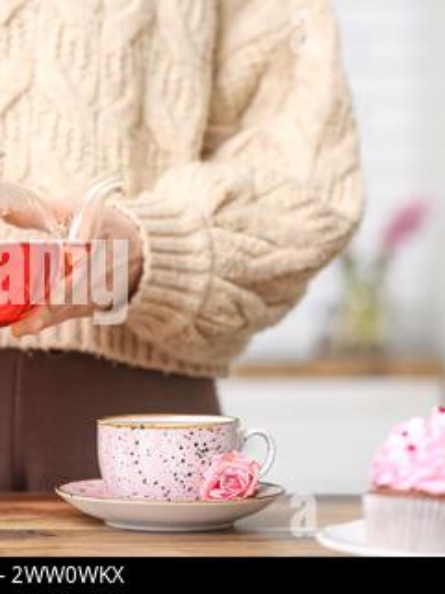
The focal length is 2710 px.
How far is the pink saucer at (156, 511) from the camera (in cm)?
170.5
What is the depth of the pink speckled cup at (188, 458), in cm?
173.1
